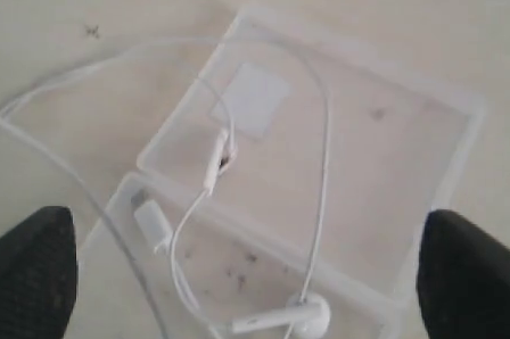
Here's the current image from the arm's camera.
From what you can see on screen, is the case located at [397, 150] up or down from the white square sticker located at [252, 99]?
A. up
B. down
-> B.
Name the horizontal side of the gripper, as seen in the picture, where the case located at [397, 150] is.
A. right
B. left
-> A.
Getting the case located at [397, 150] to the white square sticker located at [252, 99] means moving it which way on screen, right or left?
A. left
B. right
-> A.
